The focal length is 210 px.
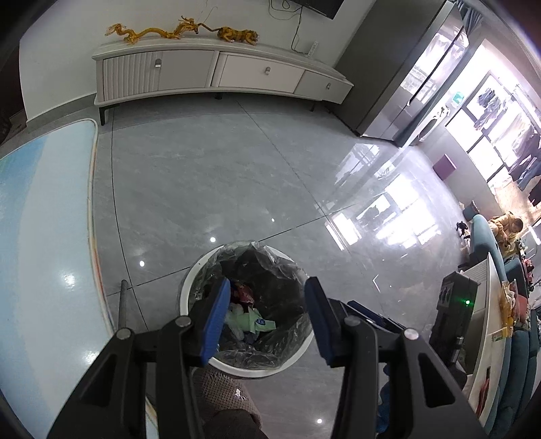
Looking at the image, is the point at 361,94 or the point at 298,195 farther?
the point at 361,94

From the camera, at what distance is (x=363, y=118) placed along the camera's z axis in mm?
1438

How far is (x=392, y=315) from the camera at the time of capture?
0.762m

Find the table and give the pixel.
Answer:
[41,236]

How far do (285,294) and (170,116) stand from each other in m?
1.034

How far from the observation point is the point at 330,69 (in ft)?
3.971

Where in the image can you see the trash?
[252, 319]

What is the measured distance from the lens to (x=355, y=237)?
910 millimetres

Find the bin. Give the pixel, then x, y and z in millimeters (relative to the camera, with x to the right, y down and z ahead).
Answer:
(200, 284), at (-111, 93, 320)

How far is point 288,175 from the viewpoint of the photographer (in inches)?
37.58

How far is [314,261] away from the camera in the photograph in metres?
0.759

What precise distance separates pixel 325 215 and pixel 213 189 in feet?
1.620

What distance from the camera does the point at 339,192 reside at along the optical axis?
1.034m

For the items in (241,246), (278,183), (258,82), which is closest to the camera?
(241,246)

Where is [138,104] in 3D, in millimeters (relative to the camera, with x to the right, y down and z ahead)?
(-740, -711, 864)

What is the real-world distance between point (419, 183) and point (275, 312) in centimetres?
218.6

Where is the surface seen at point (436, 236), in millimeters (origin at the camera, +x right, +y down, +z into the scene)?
(1437, 77, 1337)

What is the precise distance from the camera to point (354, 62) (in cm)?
124.3

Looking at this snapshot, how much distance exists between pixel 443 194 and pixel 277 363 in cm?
315.9

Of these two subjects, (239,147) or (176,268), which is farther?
(239,147)

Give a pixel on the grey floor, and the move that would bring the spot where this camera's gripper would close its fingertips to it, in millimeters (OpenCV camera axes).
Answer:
[210,176], offset (-228, -240, 655)
